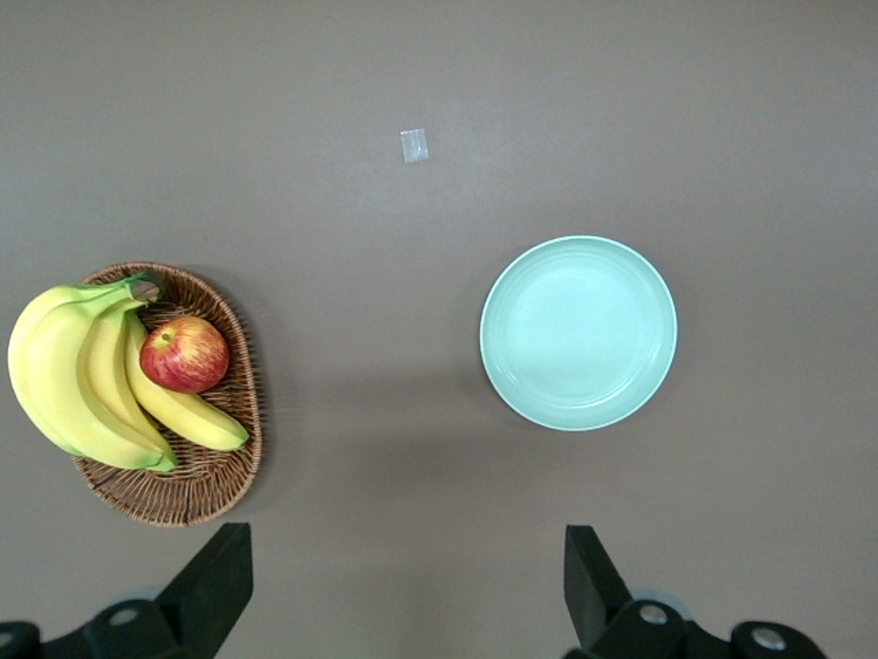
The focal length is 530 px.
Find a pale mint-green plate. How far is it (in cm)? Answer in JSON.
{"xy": [578, 339], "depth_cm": 55.1}
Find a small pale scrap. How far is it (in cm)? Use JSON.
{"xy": [416, 151], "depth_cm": 53.1}
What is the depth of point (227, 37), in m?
0.518
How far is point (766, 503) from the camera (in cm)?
57.8
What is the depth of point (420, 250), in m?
0.546
